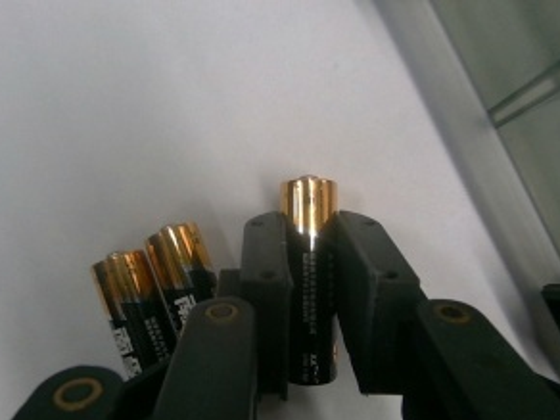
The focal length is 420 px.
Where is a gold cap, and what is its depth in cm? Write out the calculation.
Location: (311, 190)
Edges: (308, 175), (308, 234)
Size in the image = 234 - 175 = 59 px
Real size ≈ 1.3 cm
Depth = focal length * real size / size in the image = 420 * 1.3 / 59 = 9.3 cm
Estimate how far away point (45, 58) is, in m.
0.119
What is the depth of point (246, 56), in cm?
11.9
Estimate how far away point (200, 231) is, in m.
0.116
